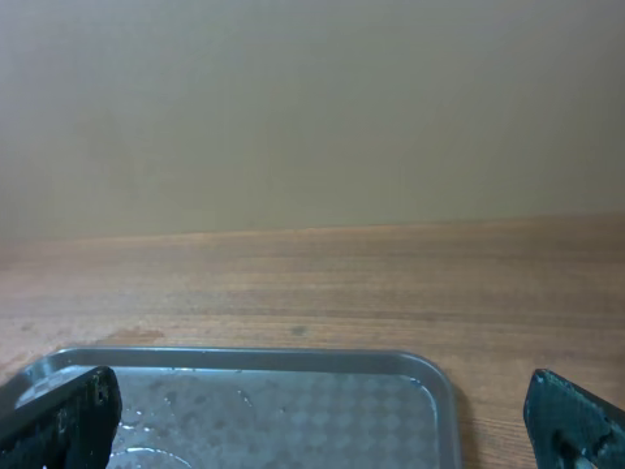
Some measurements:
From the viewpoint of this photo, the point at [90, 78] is 25.1 inches away.
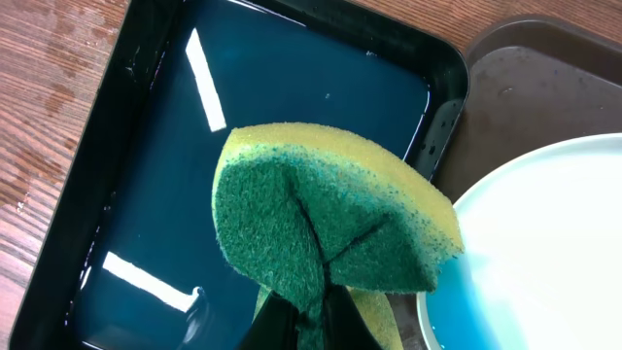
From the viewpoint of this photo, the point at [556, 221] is 8.1 inches away.
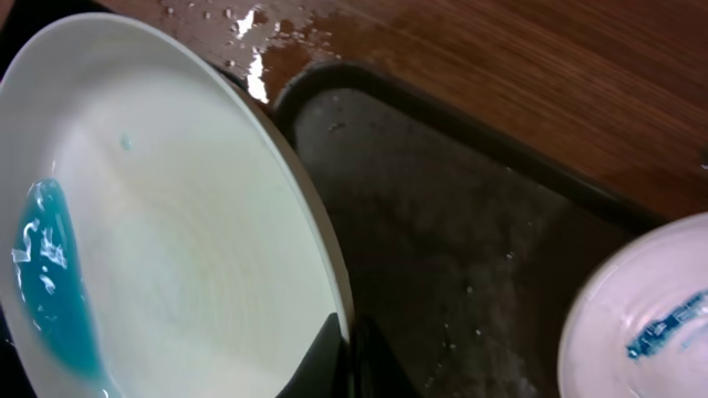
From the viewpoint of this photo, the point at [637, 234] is 8.9 inches away.
